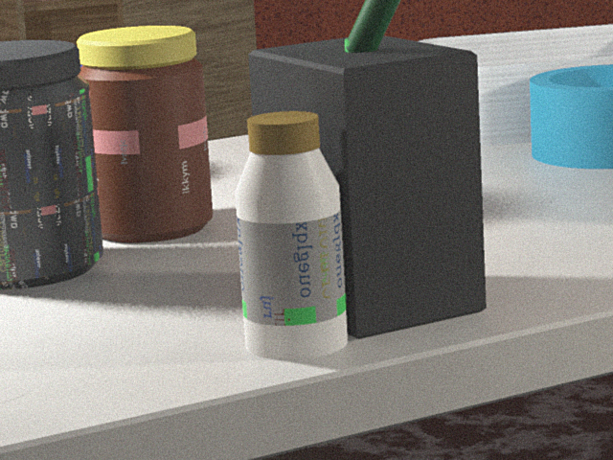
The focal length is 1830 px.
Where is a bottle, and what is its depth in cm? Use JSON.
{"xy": [290, 241], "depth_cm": 76.1}
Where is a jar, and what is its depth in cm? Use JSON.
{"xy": [148, 132], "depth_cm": 97.0}
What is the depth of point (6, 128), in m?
0.89
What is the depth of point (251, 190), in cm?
76.3
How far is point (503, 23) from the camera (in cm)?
425.4
